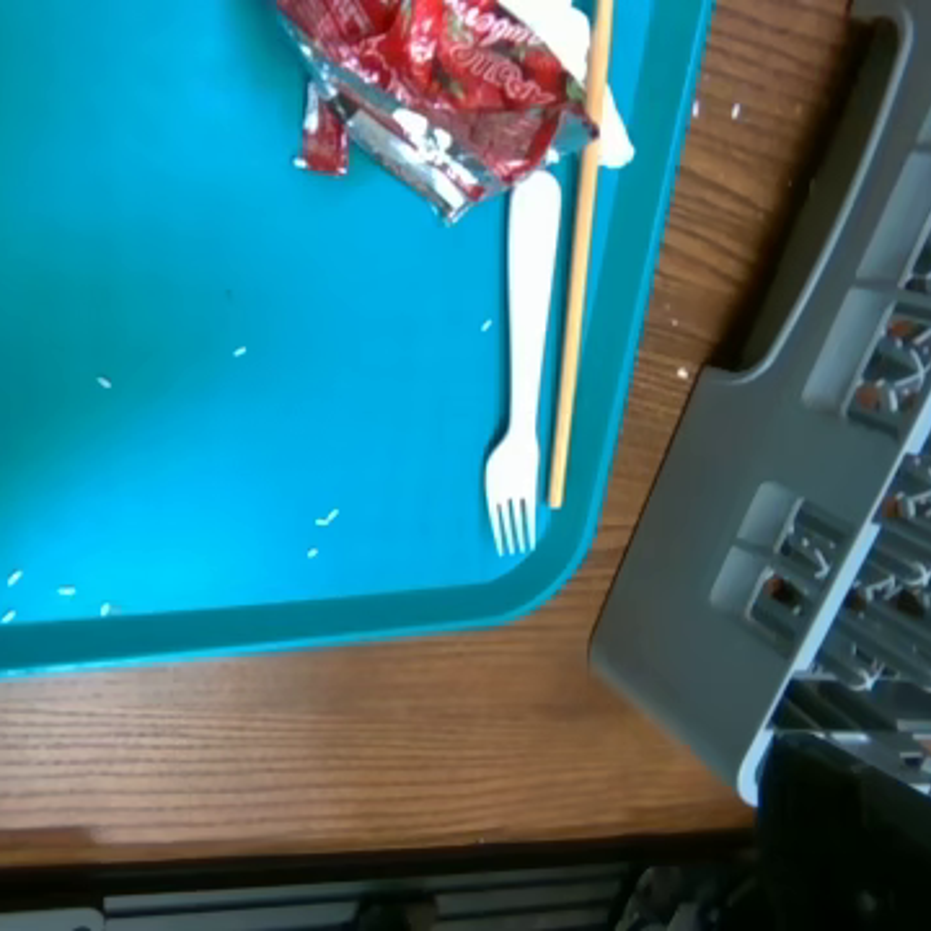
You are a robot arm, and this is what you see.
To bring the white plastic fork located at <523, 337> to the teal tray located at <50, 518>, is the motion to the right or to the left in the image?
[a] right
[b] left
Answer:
b
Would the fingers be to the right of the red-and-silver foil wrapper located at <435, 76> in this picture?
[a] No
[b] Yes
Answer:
a
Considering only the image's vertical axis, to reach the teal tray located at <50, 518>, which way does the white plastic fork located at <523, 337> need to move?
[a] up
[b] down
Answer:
b
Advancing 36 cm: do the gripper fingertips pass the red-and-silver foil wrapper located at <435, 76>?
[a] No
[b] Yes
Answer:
b
